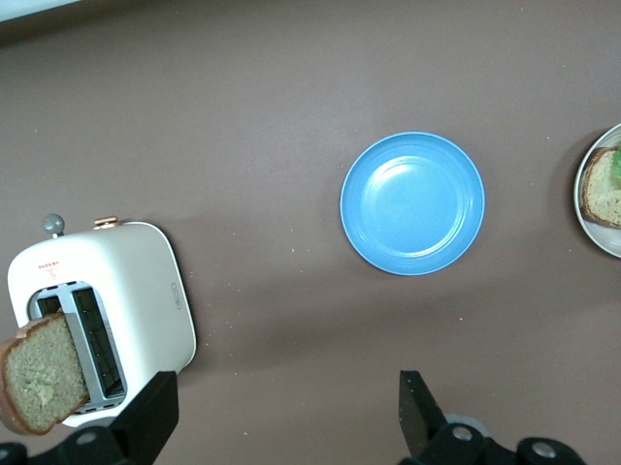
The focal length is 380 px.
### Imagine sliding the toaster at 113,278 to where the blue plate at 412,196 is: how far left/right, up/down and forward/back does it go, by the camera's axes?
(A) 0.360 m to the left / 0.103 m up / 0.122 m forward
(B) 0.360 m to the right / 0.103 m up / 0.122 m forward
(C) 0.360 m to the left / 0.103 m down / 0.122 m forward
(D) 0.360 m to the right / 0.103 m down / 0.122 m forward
B

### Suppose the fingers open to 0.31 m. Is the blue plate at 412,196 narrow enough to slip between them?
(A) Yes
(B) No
A

